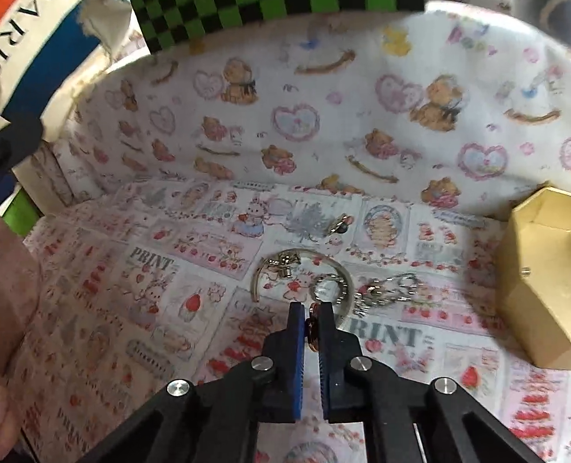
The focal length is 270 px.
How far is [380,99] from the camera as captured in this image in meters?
0.145

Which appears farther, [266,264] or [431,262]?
[266,264]

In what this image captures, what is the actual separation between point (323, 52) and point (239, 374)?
16.5cm

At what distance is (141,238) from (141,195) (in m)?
0.081

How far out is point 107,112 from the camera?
24.0cm

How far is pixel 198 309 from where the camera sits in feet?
0.561

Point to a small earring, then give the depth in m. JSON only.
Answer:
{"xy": [341, 224], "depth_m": 0.196}

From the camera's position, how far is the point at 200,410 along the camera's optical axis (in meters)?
0.063

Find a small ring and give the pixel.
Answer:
[332,289]

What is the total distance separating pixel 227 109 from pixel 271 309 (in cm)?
15.1

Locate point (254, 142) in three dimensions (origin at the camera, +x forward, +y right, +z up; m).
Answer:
(0.212, -0.026, 0.072)

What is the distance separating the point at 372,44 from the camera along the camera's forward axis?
119mm

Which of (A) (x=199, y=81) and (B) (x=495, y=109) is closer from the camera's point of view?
(B) (x=495, y=109)

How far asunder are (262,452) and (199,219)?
0.600 feet

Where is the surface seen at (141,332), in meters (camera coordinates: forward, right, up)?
(0.165, -0.104, -0.070)

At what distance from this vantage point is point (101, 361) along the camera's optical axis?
15.4 cm

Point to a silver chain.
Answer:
[388,291]

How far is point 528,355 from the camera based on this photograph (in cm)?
10.0

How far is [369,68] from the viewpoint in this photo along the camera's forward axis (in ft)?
0.432

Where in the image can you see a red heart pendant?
(312, 328)

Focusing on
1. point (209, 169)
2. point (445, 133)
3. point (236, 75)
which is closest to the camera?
point (445, 133)

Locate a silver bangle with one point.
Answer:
(266,269)
